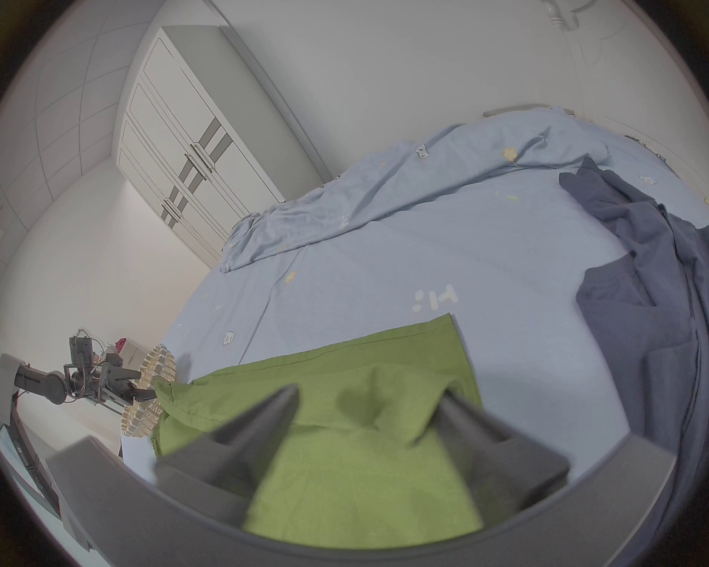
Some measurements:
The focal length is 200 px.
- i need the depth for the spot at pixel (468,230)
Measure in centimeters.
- 25.0 cm.
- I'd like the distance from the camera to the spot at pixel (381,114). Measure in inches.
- 39.1 in.
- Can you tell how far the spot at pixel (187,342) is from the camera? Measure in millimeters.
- 493 mm.
